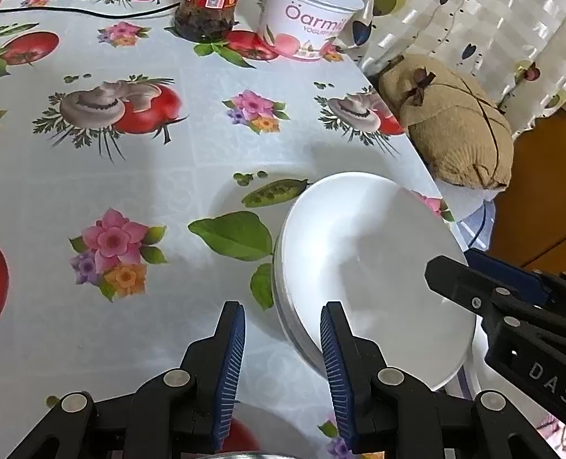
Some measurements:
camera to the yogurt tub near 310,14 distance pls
The depth is 296 mm.

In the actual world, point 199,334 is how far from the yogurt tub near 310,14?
Close to 308 mm.

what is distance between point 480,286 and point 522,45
Roughly 742 mm in a straight line.

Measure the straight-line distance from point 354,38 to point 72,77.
380 mm

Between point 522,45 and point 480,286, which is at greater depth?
Point 522,45 is the more distant one.

